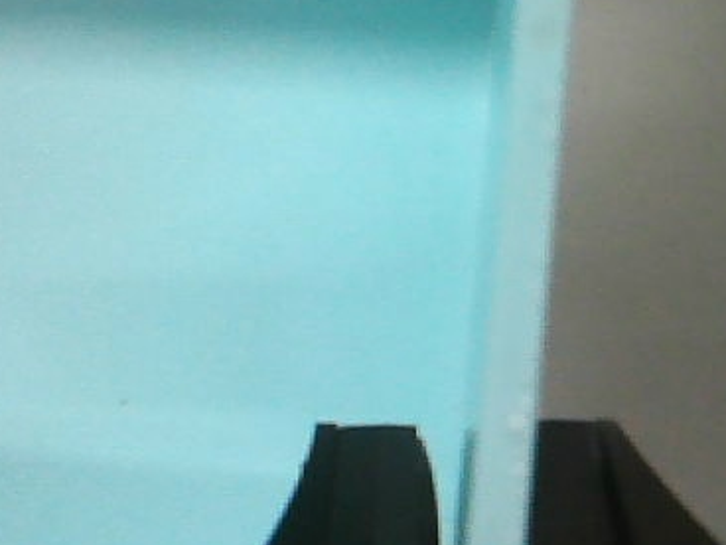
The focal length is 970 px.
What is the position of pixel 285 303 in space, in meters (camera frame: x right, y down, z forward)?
(-0.015, 0.006, 0.193)

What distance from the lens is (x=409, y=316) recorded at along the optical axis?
19.3 cm

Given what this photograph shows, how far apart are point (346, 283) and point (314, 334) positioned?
0.012 m

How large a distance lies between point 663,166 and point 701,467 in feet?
1.543

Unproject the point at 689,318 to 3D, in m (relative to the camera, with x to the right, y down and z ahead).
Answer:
(0.458, 0.066, 1.341)

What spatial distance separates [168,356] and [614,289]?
1.263 metres

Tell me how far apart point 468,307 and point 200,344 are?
5.2 cm

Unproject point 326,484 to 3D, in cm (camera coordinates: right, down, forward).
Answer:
(-0.3, 2.1, 9.9)

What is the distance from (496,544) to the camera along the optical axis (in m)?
0.088

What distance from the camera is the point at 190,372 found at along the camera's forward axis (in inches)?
7.67

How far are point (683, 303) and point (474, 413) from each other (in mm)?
1331

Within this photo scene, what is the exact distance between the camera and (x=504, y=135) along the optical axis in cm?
10.8

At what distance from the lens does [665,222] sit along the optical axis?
4.676ft

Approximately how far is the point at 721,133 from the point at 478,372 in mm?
1498

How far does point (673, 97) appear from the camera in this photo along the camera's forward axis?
152.2cm

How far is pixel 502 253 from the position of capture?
105 millimetres

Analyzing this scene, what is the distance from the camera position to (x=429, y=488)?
0.326 ft

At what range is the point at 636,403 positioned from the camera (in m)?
1.310
